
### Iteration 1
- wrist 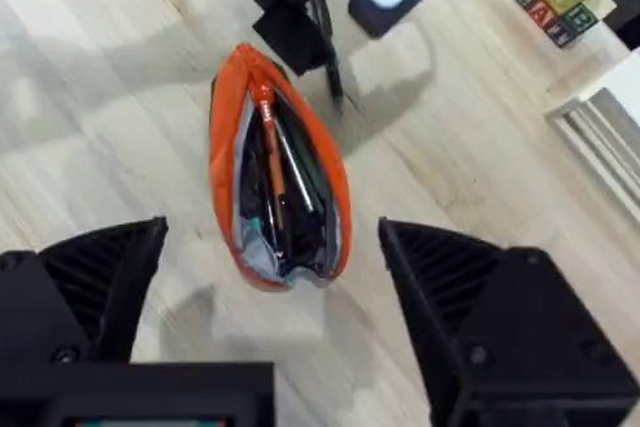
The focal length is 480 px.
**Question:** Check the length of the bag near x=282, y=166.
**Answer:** 0.20m.

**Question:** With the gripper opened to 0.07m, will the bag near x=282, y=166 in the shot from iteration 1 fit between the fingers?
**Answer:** No.


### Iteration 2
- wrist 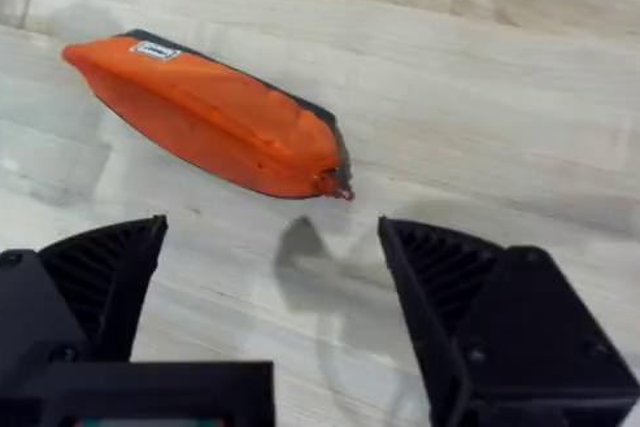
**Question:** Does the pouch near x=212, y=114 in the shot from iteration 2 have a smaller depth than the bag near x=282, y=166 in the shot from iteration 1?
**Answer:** Yes.

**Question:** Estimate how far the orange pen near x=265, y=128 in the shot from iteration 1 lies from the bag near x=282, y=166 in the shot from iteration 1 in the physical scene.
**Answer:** 0.05m.

